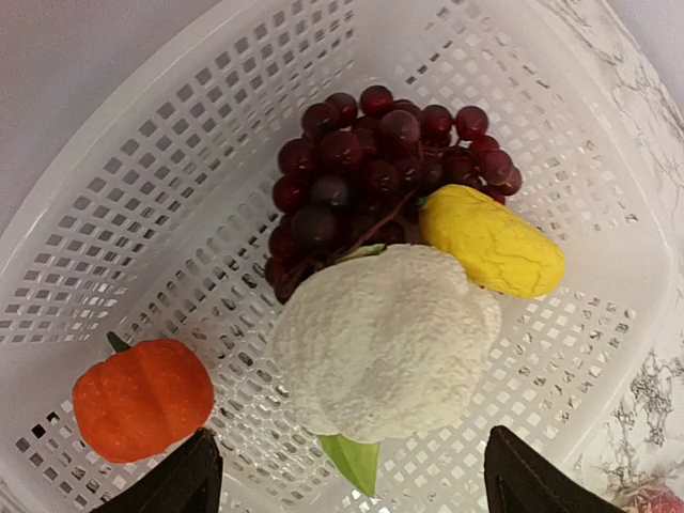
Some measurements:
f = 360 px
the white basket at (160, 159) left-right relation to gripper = left
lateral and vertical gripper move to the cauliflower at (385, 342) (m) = 0.013 right; 0.003 up
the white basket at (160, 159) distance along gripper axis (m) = 0.086
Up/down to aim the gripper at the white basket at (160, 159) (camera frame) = up
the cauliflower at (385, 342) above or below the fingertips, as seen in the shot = above
